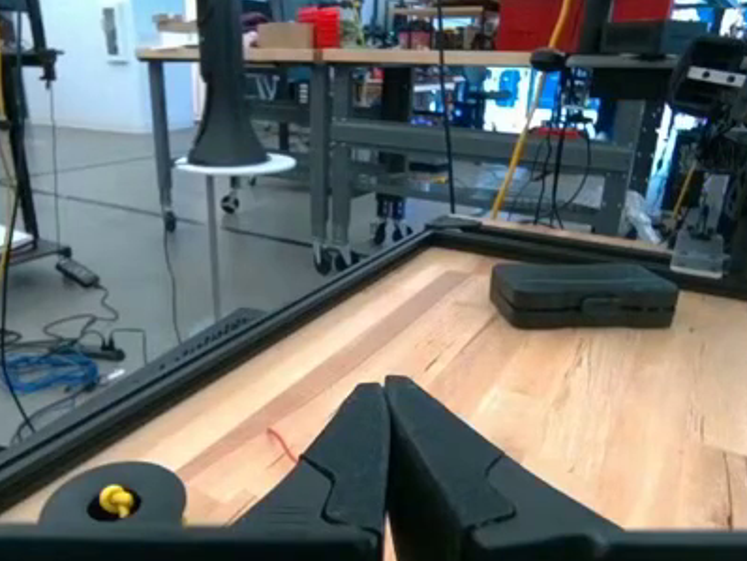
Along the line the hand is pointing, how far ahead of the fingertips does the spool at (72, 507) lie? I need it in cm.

around 13.9 centimetres

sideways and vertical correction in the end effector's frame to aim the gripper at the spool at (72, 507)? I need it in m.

left: 0.132 metres; down: 0.132 metres

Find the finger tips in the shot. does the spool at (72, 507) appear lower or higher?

lower

